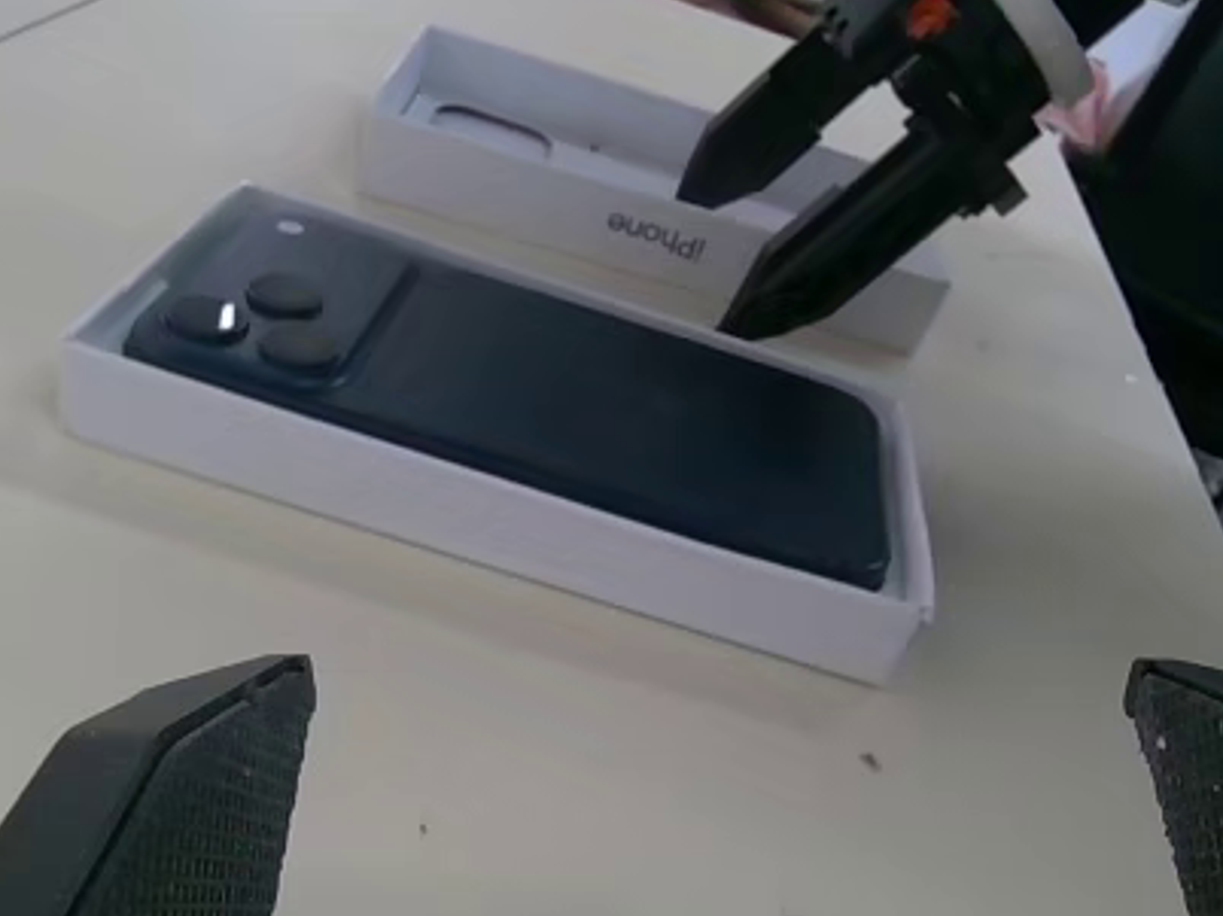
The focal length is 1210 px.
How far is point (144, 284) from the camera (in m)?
0.236
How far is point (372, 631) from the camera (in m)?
0.215
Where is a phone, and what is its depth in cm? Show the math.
Location: (305, 314)
Edges: (177, 272), (884, 499)
Apparent size = √((884 − 177)² + (499 − 272)²) = 743 px
Physical size ≈ 15.4 cm
Depth = focal length × physical size ÷ apparent size = 1210 × 15.4 ÷ 743 = 25.1 cm
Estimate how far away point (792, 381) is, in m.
0.287
